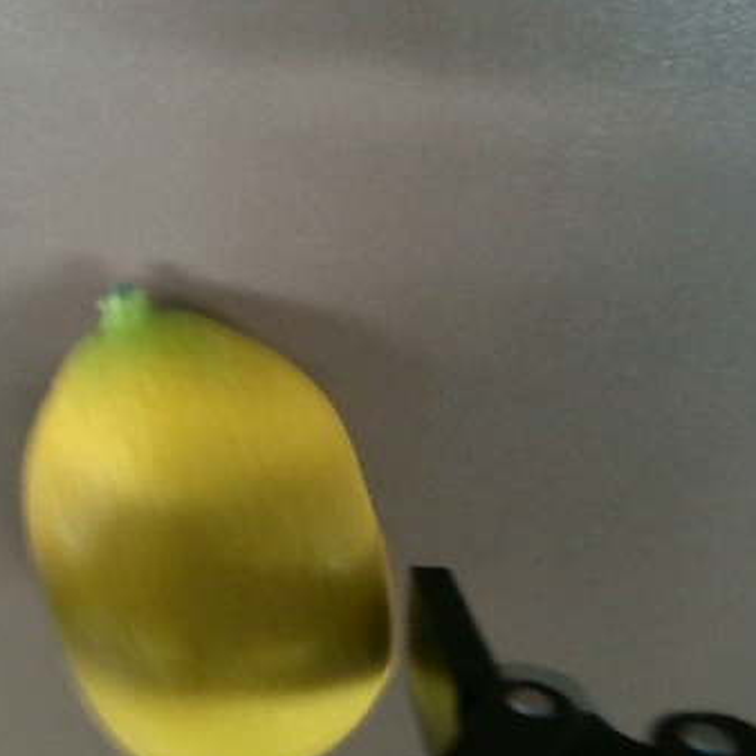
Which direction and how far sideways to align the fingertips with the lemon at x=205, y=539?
right by 3 millimeters
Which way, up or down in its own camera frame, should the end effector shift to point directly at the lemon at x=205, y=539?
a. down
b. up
b.
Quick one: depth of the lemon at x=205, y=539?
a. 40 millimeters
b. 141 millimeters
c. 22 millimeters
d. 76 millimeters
b.
